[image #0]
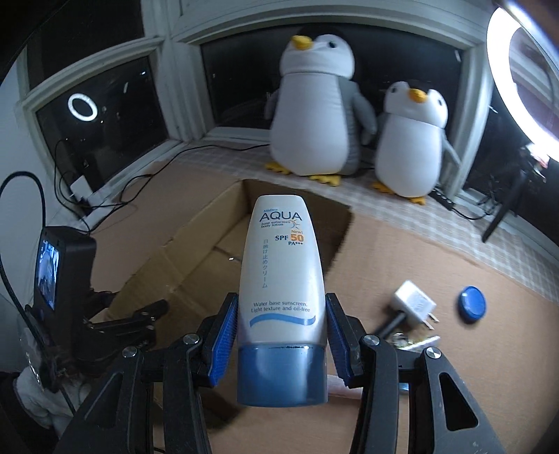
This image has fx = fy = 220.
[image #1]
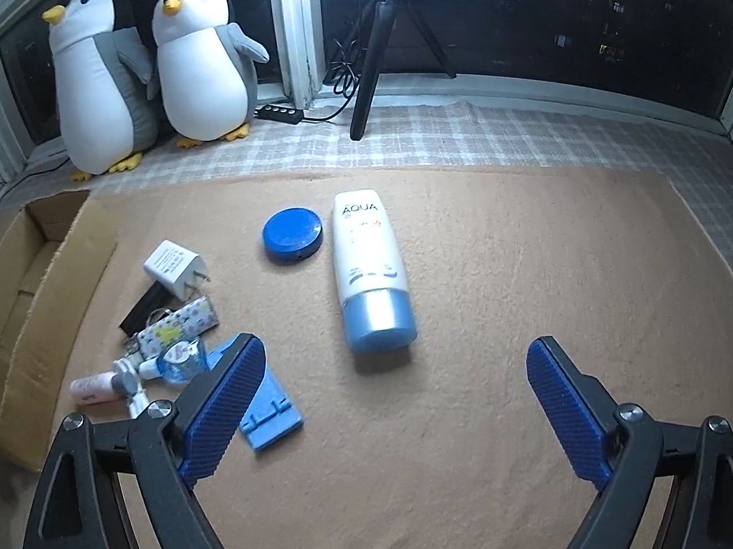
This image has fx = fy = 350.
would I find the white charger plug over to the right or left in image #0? right
